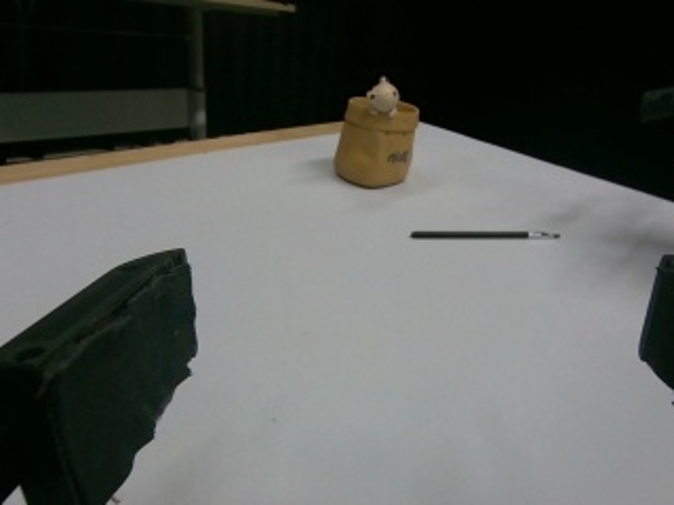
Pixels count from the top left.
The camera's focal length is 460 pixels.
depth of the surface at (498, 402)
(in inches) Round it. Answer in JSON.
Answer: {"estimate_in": 9}
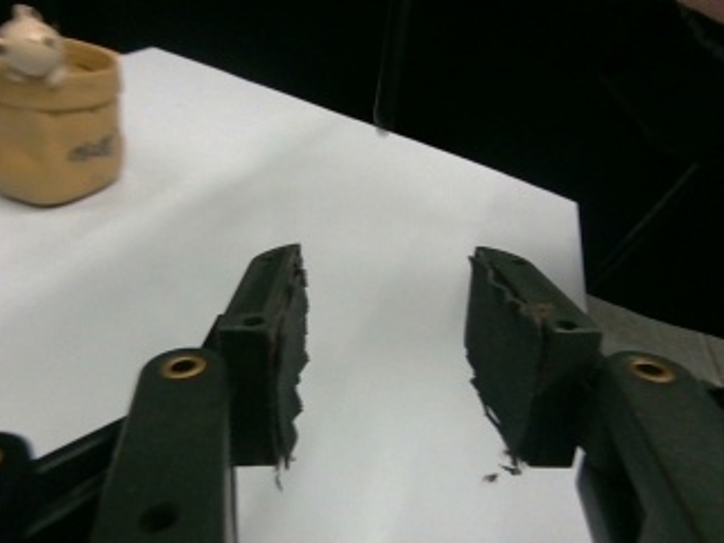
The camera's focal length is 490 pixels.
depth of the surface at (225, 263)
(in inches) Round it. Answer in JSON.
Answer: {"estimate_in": 11}
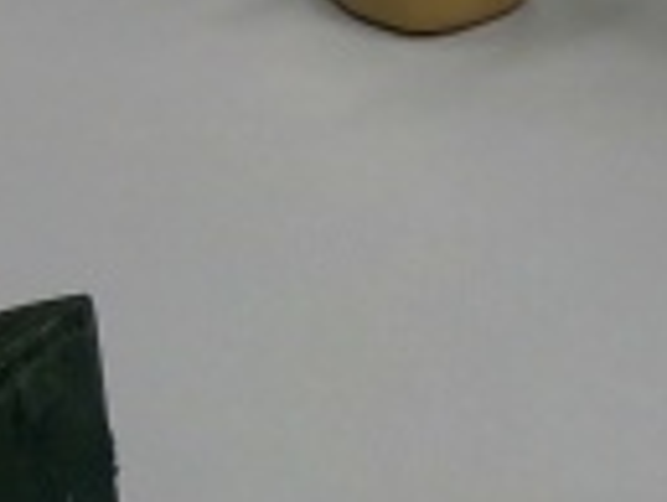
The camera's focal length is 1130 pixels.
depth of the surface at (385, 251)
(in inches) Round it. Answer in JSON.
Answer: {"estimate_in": 12}
